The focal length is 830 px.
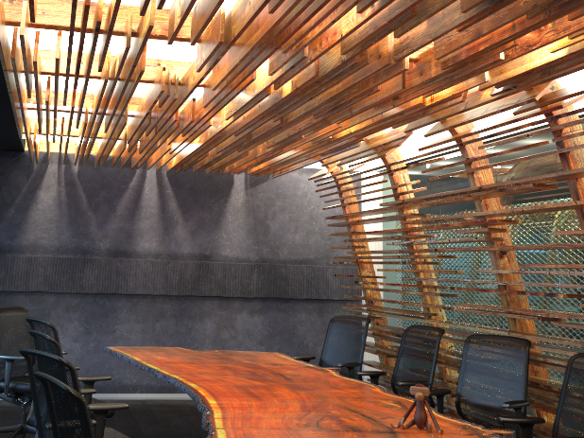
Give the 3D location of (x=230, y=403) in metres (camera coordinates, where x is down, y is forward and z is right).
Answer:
(1.17, 5.73, -0.41)

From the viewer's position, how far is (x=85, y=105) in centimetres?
795

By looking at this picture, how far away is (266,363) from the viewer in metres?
8.16

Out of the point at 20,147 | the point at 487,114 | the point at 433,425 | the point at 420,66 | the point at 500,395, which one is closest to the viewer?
the point at 433,425

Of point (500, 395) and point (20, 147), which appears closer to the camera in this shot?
point (500, 395)

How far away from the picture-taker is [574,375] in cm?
562

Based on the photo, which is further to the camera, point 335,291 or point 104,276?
point 335,291

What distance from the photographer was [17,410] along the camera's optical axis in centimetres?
1007

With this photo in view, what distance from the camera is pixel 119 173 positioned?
1127cm

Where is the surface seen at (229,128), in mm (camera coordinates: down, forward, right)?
(-868, 8024, -607)

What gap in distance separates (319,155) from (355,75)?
162 inches

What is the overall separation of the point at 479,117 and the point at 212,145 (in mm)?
3386

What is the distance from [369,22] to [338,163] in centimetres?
514

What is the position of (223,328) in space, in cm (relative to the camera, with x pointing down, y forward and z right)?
(143, 1158, -92)

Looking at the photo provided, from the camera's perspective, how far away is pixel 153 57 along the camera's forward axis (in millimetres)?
7611

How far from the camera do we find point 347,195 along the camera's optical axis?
1040 centimetres

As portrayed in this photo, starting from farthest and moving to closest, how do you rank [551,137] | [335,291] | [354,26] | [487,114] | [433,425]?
[335,291] > [551,137] > [487,114] > [433,425] > [354,26]

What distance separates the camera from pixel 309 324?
1191 centimetres

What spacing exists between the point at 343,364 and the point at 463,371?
172cm

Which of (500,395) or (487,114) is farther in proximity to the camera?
(500,395)

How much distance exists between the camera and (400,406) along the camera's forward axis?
591cm

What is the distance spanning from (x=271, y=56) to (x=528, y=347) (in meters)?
3.04

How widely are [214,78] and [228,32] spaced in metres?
1.19
